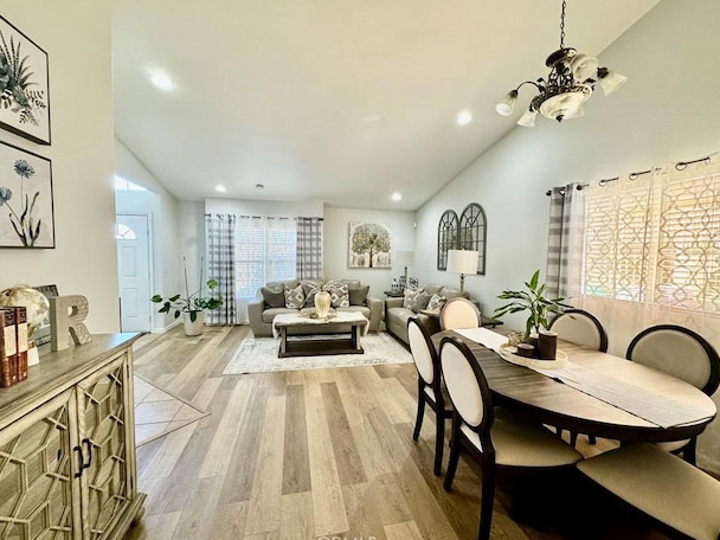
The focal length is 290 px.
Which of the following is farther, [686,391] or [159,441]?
[159,441]

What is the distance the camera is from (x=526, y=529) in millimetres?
1457

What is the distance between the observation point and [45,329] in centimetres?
125

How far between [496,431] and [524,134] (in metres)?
3.38

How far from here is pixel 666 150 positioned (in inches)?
83.5

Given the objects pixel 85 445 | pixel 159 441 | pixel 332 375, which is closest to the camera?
pixel 85 445

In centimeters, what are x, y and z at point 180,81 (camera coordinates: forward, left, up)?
(269, 167, 176)

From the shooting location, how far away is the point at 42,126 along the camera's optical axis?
49.6 inches

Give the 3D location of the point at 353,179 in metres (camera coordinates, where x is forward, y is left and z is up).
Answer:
(4.85, 0.11, 1.53)

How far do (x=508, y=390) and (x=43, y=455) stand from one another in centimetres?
180

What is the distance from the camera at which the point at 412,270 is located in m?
6.42

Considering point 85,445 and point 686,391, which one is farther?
point 686,391

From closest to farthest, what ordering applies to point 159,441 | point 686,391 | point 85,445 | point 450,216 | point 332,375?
point 85,445, point 686,391, point 159,441, point 332,375, point 450,216

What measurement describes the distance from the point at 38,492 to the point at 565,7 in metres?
3.87

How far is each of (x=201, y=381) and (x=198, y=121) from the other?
2.90 m

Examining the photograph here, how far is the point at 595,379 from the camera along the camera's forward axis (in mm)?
1505

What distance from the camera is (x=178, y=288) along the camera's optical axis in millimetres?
5609

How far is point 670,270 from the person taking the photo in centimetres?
207

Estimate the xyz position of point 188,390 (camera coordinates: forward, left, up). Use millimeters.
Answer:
(2916, 1729, -1214)

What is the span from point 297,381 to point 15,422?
8.18 ft

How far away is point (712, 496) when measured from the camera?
43.0 inches

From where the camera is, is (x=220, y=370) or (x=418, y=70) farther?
(x=220, y=370)

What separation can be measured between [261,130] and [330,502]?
365cm
